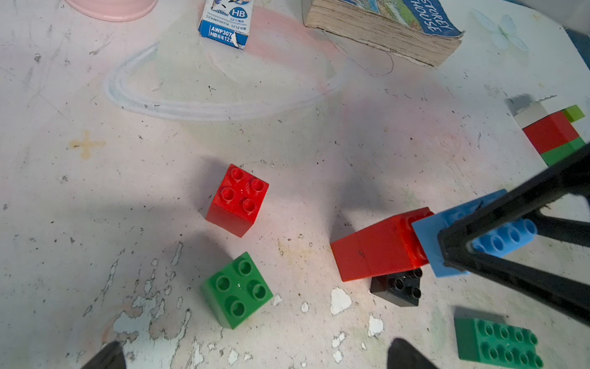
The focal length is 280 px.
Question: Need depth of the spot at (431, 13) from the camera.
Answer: 39.7 centimeters

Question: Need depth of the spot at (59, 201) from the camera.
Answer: 17.4 centimeters

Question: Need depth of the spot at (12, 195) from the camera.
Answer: 16.4 centimeters

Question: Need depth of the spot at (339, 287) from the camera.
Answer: 23.7 centimeters

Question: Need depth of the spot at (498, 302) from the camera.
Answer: 30.4 centimeters

